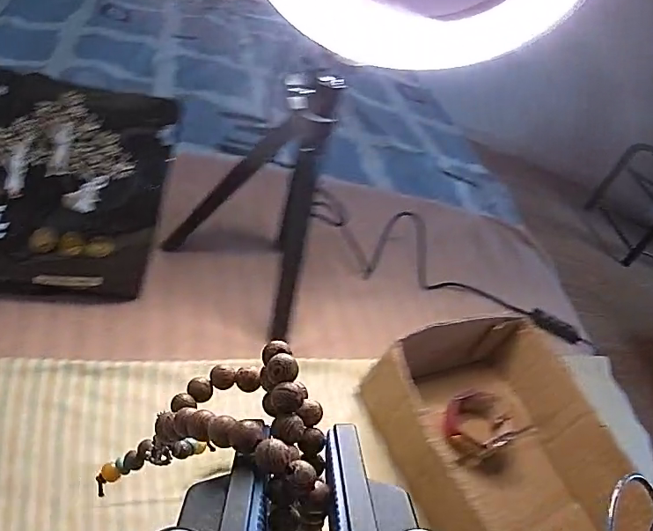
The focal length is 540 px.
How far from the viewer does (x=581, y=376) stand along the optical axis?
1.764 feet

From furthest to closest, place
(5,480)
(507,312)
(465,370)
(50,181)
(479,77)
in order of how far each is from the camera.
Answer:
1. (479,77)
2. (507,312)
3. (465,370)
4. (50,181)
5. (5,480)

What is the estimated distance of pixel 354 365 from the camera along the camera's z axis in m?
0.42

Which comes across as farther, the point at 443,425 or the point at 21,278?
the point at 443,425

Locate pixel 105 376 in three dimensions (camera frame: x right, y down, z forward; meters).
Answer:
(-0.142, 0.070, 0.325)

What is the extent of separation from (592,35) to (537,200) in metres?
0.67

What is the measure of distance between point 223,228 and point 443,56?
0.26m

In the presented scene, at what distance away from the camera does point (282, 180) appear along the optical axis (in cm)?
58.5

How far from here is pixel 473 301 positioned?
564 millimetres

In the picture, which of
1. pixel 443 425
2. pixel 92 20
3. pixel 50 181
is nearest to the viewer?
pixel 50 181

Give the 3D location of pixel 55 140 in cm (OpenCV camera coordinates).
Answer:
(-17.1, -8.2, 30.9)

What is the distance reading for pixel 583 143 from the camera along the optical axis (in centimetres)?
203.4

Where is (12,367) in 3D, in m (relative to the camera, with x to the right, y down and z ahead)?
(-0.197, 0.062, 0.298)

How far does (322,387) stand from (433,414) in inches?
3.65

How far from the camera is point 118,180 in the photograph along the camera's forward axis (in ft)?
1.10

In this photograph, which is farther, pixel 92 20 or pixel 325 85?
pixel 92 20

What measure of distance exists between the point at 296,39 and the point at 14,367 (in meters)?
0.90

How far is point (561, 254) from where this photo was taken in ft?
5.11

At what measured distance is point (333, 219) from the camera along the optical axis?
22.35 inches

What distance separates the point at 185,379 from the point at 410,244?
0.32 metres

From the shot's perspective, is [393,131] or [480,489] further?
[393,131]

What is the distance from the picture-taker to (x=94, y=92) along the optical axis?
304mm

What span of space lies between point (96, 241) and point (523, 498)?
37.3 centimetres
